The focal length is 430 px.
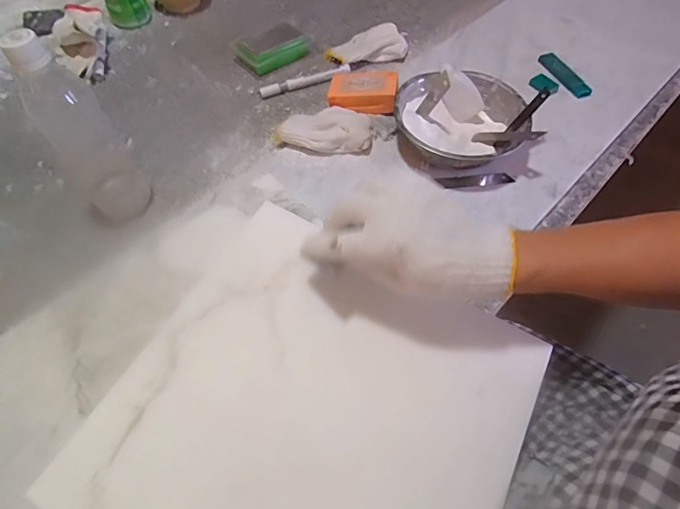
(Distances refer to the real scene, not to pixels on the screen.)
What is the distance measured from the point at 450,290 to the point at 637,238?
0.143 meters

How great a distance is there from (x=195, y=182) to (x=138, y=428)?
306 millimetres

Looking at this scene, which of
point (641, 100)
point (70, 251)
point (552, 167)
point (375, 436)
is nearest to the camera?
point (375, 436)

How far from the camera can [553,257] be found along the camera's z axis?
0.316m

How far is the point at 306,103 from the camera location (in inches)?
24.73

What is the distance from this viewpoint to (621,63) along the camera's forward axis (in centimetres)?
66.1

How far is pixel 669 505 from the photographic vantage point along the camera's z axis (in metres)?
0.172

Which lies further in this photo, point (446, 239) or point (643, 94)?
point (643, 94)

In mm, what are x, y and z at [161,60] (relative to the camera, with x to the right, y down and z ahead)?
(-285, -310, 689)

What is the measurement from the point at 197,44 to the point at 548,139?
0.565 metres

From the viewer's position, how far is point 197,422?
34.2 centimetres

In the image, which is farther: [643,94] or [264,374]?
[643,94]

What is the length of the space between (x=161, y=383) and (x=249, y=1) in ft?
2.268

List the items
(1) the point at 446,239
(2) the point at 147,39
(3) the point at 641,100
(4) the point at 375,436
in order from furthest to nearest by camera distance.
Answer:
1. (2) the point at 147,39
2. (3) the point at 641,100
3. (4) the point at 375,436
4. (1) the point at 446,239

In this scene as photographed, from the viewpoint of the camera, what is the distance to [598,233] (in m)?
0.326

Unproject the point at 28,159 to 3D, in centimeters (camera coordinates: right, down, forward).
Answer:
(-40.8, -12.4, 56.4)

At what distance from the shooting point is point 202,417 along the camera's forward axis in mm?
344

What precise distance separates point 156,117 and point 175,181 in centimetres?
13.9

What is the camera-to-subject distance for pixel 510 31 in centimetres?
68.7

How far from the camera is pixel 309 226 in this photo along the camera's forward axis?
0.422m

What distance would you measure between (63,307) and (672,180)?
1966 millimetres

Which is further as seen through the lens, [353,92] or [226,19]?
[226,19]

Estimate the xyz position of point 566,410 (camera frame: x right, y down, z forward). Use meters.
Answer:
(0.218, 0.149, 0.414)
